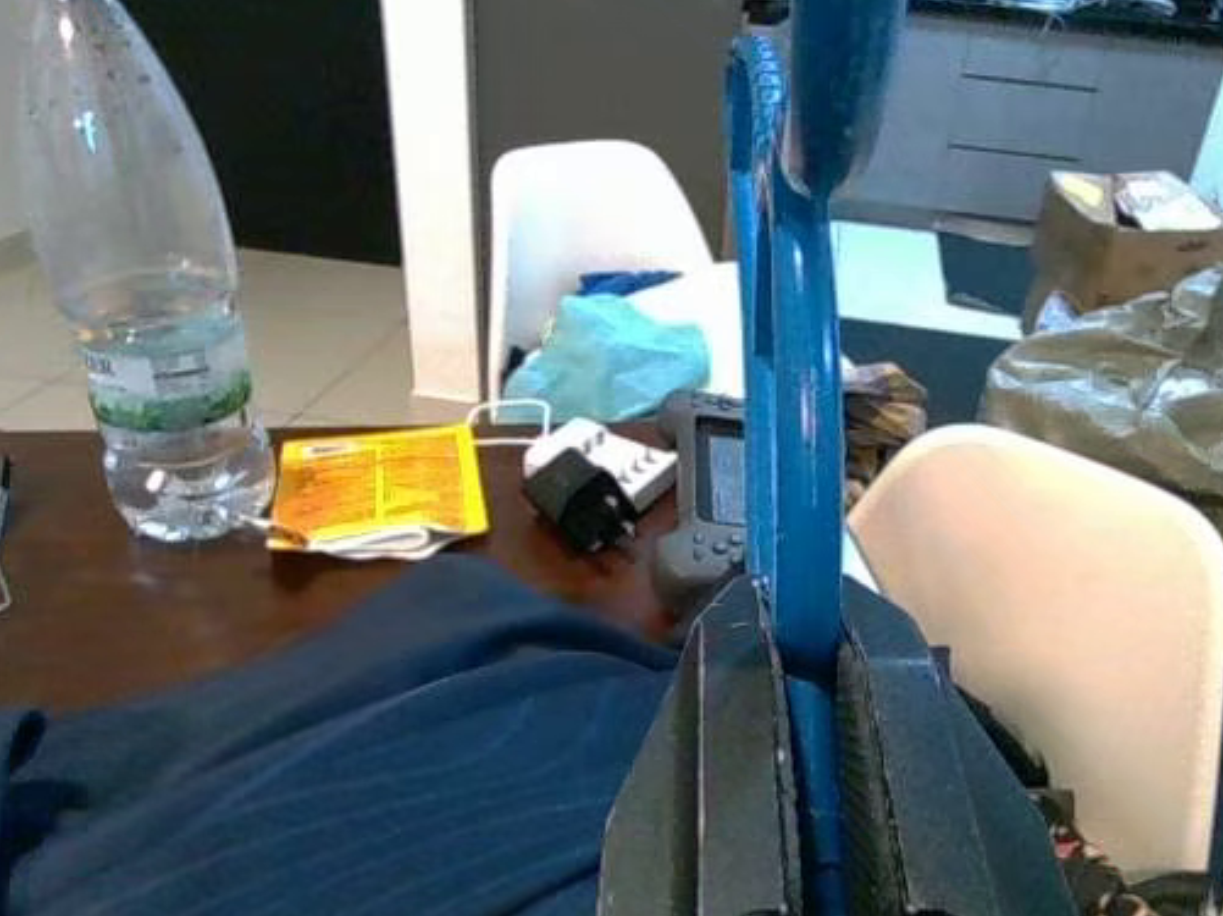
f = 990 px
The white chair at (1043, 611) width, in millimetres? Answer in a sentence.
The real width of the white chair at (1043, 611) is roughly 265 mm.
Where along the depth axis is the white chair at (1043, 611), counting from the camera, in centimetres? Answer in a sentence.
The z-distance from the camera to the white chair at (1043, 611) is 64.8 cm.
